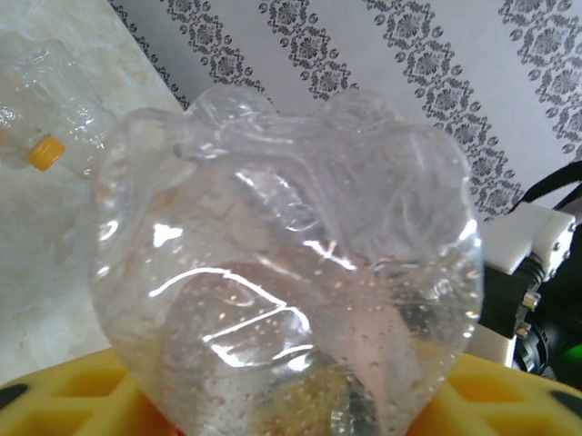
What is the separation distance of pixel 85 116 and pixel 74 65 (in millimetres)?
46

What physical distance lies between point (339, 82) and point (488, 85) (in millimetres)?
212

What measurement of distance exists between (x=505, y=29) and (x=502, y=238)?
0.495 meters

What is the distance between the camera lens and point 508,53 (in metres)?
0.479

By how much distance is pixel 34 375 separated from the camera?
68mm

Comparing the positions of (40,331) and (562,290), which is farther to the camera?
(40,331)

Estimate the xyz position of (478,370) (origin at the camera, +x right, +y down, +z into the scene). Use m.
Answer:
(0.039, 0.030, 0.071)

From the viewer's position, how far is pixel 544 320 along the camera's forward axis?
0.174 metres

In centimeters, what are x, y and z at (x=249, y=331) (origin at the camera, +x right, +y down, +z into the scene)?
(-0.6, 1.9, 6.0)

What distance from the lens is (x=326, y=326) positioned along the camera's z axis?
6.4 centimetres

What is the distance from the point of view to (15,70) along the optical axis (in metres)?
0.295

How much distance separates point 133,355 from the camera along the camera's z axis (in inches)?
2.46

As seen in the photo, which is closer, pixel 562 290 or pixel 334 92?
pixel 562 290

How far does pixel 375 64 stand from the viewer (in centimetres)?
53.4

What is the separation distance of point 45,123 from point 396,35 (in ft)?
1.498

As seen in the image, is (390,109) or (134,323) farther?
(390,109)

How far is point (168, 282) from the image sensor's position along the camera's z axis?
6.6 centimetres
